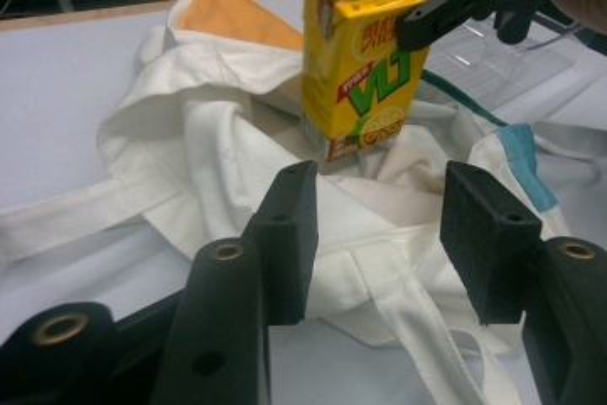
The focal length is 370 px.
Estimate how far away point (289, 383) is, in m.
0.191
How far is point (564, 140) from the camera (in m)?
0.331
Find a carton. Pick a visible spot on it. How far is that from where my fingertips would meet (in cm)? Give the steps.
Where the fingertips would meet: pixel (373, 186), depth ≈ 10.8 cm
Carton: pixel (358, 76), depth ≈ 20.9 cm
Ahead = object depth − fingertip depth = 20.9 − 10.8 = 10.1 cm
Right of the fingertips ≈ -0.4 cm
Down from the fingertips ≈ -6.7 cm
Distance = √(ahead² + right² + down²) = √(10.1² + (-0.4)² + (-6.7)²) = 12.1 cm
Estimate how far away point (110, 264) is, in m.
0.213
